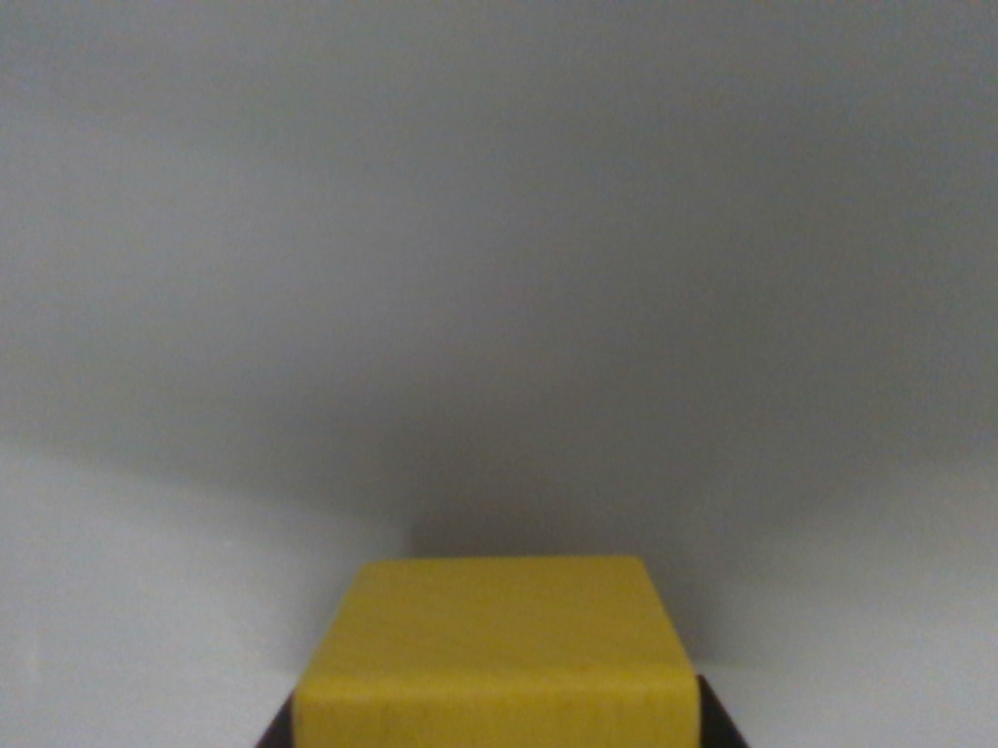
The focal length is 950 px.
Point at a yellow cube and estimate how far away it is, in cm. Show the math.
Position in the image: (445, 653)
Edges: (317, 652), (683, 652)
Apparent size = 683 - 317 = 366 px
Actual size ≈ 4.1 cm
Distance from the camera = focal length × actual size / apparent size = 950 × 4.1 / 366 = 10.6 cm
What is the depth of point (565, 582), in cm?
13.2
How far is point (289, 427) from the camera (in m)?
0.148
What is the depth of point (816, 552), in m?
0.153
